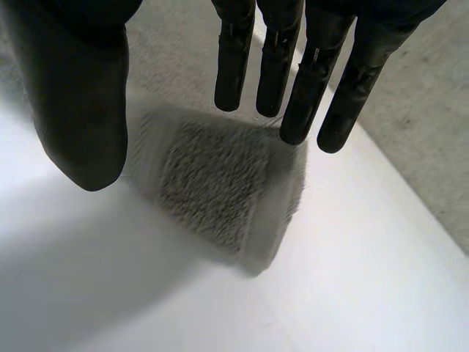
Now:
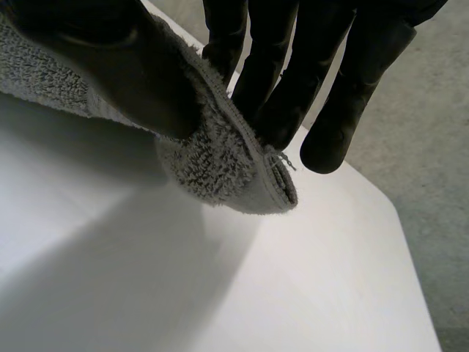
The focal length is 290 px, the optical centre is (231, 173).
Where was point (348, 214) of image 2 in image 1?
out of view
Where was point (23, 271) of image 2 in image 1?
out of view
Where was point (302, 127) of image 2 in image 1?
[429, 213]
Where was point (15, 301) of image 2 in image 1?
out of view
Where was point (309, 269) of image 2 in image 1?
out of view
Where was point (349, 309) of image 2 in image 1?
out of view
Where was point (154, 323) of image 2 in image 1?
out of view
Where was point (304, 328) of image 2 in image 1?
out of view
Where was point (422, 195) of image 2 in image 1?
out of view
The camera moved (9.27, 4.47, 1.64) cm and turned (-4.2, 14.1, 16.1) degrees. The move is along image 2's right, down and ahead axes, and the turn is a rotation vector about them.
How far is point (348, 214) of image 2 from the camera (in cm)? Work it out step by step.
In image 1: out of view, so can't triangulate
Estimated depth ~ 43.0 cm
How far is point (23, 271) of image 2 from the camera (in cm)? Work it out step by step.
In image 1: out of view, so can't triangulate
Estimated depth ~ 14.1 cm
